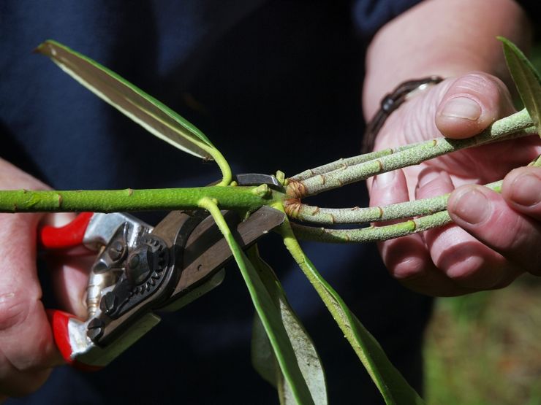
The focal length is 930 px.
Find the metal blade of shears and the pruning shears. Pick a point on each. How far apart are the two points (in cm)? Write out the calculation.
Metal blade of shears: pixel (213, 250), depth ≈ 41.2 cm
Pruning shears: pixel (144, 272), depth ≈ 42.7 cm
Offset in the image plane ≈ 3.4 cm
Depth offset = 42.7 - 41.2 = 1.5 cm
Straight-line distance = sqrt(offset in the image plane^2 + depth offset^2) = sqrt(3.4^2 + 1.5^2) = 3.7 cm
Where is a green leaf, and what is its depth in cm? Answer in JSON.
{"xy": [129, 100], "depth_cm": 42.7}
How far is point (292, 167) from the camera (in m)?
0.575
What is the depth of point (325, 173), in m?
0.408
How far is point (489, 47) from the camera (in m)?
0.540
